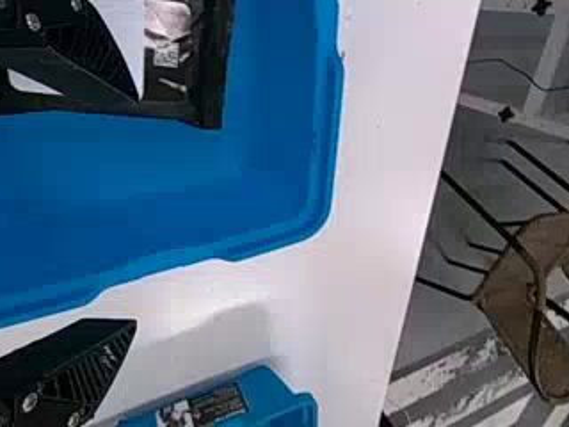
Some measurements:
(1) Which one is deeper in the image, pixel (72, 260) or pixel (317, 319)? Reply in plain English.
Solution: Depth comparison of pixel (317, 319) and pixel (72, 260): the farther is pixel (317, 319).
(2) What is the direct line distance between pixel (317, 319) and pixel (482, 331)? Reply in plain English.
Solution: A straight line from pixel (317, 319) to pixel (482, 331) would be 2.63m long.
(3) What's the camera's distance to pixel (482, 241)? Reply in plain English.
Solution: Pixel (482, 241) has a depth from the camera of 2.03m.
